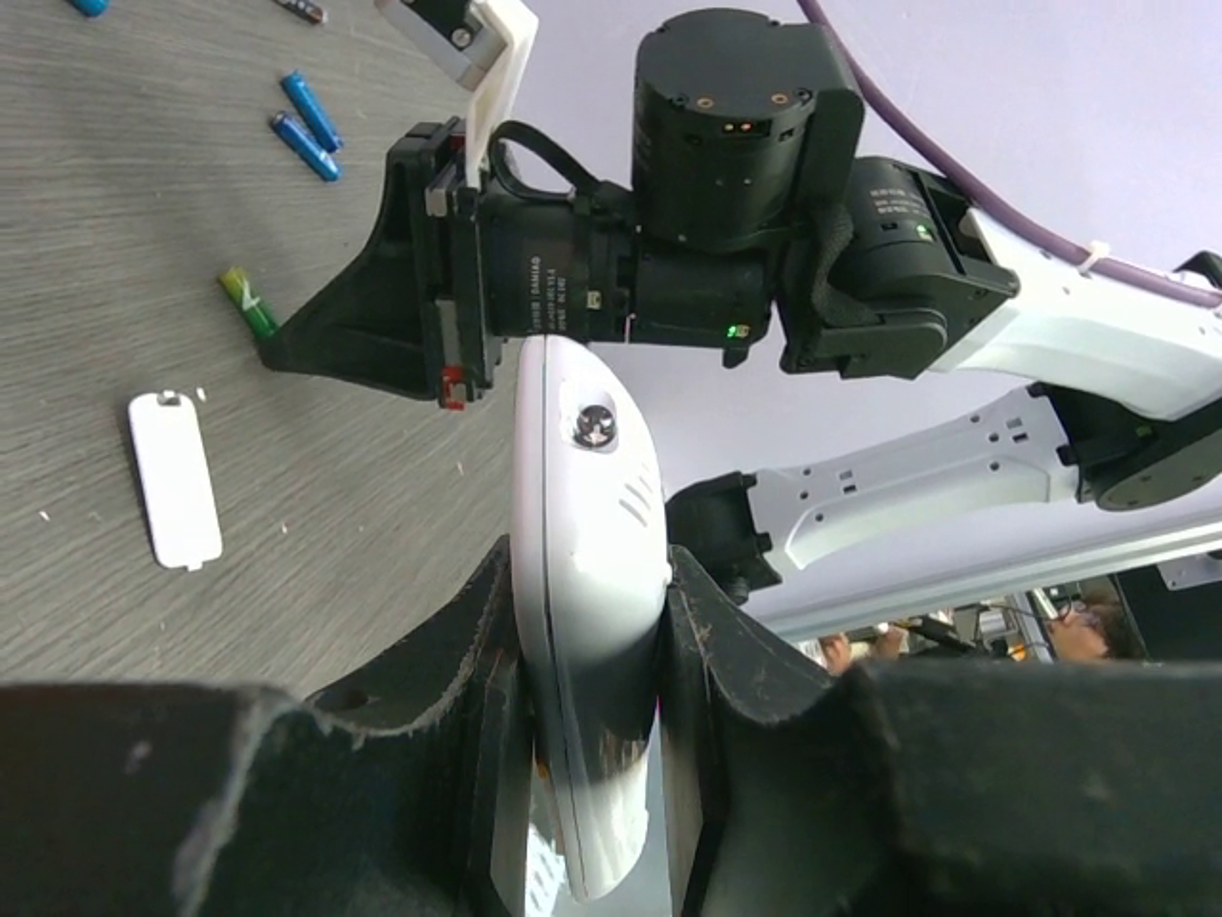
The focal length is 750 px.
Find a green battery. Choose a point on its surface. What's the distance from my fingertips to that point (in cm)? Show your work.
Where the fingertips would meet: pixel (596, 554), depth ≈ 14.9 cm
Green battery: pixel (235, 281), depth ≈ 31.6 cm
Ahead = object depth - fingertip depth = 31.6 - 14.9 = 16.7 cm
Right of the fingertips ≈ -15.7 cm
Down from the fingertips ≈ -9.5 cm
Total distance = √(ahead² + right² + down²) = √(16.7² + (-15.7)² + (-9.5)²) = 24.8 cm
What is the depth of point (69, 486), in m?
0.228
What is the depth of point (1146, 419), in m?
0.402
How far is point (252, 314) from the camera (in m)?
0.322
